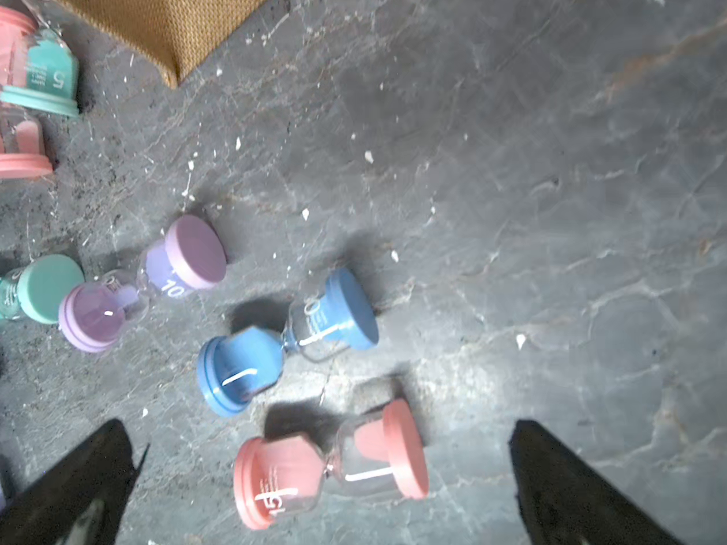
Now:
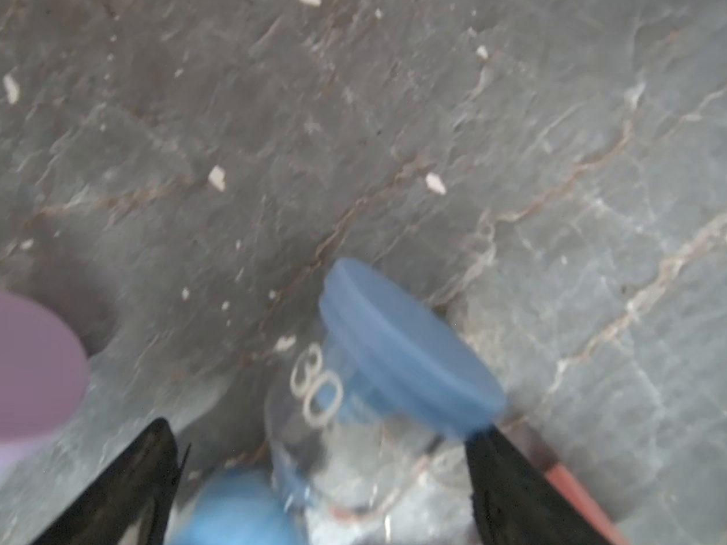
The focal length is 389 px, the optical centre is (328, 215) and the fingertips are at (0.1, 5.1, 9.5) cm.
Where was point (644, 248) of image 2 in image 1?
[477, 325]
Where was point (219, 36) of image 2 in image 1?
[327, 158]
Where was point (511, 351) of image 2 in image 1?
[402, 343]
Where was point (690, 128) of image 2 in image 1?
[513, 281]
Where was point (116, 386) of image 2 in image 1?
[232, 282]
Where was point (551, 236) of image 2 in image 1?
[437, 301]
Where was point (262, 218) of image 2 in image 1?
[317, 238]
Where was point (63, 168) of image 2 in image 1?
[245, 183]
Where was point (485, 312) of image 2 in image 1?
[397, 321]
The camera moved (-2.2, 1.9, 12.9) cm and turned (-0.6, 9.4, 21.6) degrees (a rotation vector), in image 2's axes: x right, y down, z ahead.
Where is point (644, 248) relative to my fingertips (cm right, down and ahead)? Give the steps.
Same point in image 1: (477, 325)
Lens distortion: small
With the camera's turn undone = (477, 325) rotated by (0.6, -9.4, -21.6) degrees = (436, 267)
Disparity in x = 436 - 644 = -208 px
Pixels from centre = 436 - 328 = 108 px
Depth = (focal length * move right - pixels from centre * move ahead) / disparity = (389 * (-2.2) - 108 * 12.9) / (-208) = (-855.8 - 1393.2) / (-208) = -2249 / (-208) = 10.8 cm
Right of the camera = (x - centre x) * depth / focal length = (644 - 328) * 10.8 / 389 = 8.8 cm
Down from the camera = (y - centre y) * depth / focal length = (248 - 215) * 10.8 / 389 = 0.9 cm
From the fingertips = (right, down, depth) - fingertips = (8.8, 0.9, 10.8) - (0.1, 5.1, 9.5) = (8.7, -4.2, 1.3) cm
Between the fingers? no
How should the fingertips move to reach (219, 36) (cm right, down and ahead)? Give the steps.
Same point in image 1: (327, 158)
Lens distortion: small
With the camera's turn undone = (327, 158) rotated by (0.6, -9.4, -21.6) degrees = (242, 169)
Disparity in y = 169 - 36 = 133 px
Pixels from centre = 169 - 215 = -46 px
Depth = (focal length * move down - pixels from centre * move ahead) / disparity = (389 * 1.9 - (-46) * 12.9) / 133 = (739.1 - (-593.4)) / 133 = 1332.5 / 133 = 10.0 cm
Right of the camera ≈ -2.8 cm
Down from the camera ≈ -4.3 cm
From the fingertips = (right, down, depth) - fingertips = (-2.8, -4.3, 10.0) - (0.1, 5.1, 9.5) = (-2.9, -9.4, 0.5) cm
Between the fingers? no
